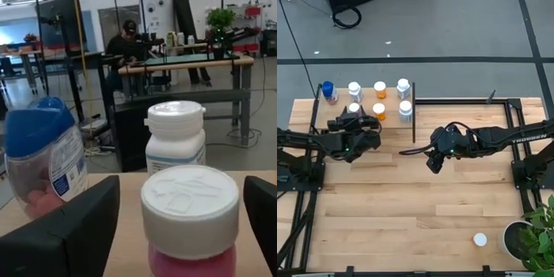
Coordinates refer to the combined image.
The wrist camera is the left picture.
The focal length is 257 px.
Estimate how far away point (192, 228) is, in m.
0.082
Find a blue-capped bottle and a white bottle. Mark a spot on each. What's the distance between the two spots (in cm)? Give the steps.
Blue-capped bottle: at (46, 161), depth ≈ 18.0 cm
White bottle: at (176, 135), depth ≈ 17.5 cm
Offset across the image ≈ 9.3 cm
Depth offset = 18.0 - 17.5 = 0.5 cm
Distance = sqrt(offset across the image^2 + depth offset^2) = sqrt(9.3^2 + 0.5^2) = 9.3 cm
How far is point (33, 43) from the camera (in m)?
4.290
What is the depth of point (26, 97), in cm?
421.7
